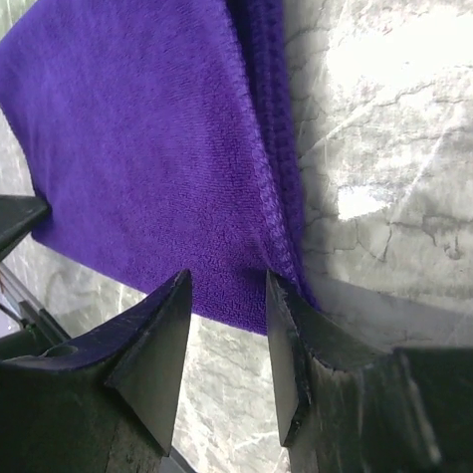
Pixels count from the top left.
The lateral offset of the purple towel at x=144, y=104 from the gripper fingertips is 0.038 metres to the left.
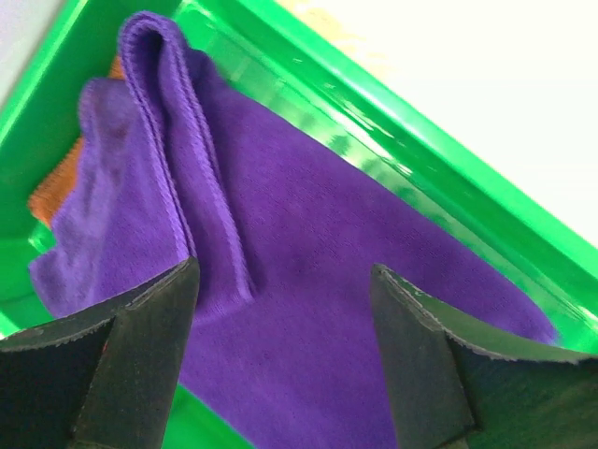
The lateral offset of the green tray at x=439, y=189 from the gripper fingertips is 0.091 metres to the right.
